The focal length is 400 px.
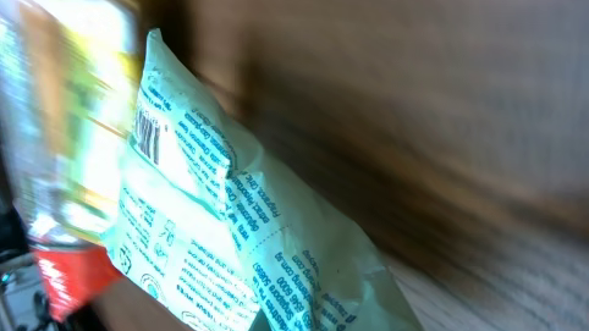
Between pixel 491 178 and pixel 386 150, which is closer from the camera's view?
pixel 491 178

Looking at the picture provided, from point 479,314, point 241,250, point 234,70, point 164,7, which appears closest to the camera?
point 241,250

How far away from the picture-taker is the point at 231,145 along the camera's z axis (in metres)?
0.09

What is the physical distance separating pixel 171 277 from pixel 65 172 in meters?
0.13

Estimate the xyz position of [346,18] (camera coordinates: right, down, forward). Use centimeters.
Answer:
(1.6, -4.4, 11.8)

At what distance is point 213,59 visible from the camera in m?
0.17

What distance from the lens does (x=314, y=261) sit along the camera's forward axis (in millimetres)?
76

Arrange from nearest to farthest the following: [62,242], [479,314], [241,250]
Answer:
[241,250], [479,314], [62,242]

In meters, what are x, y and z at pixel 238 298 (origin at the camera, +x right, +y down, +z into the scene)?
(-0.013, 0.032, 0.096)

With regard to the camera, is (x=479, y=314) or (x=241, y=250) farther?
(x=479, y=314)

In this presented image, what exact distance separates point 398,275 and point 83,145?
0.16m

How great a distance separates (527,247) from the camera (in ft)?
0.32

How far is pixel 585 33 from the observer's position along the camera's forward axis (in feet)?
0.26

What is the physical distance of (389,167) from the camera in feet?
0.40

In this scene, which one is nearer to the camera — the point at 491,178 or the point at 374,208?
the point at 491,178

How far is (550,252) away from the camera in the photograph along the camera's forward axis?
0.09 m

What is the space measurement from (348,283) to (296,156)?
8.1 centimetres

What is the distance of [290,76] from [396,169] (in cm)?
5.1

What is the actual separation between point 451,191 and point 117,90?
14.0 centimetres

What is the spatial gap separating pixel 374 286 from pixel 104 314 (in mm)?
466

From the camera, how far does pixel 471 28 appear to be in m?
0.09

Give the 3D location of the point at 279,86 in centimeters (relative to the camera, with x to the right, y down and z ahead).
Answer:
(-0.5, -2.9, 14.8)

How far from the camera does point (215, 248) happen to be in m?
0.10
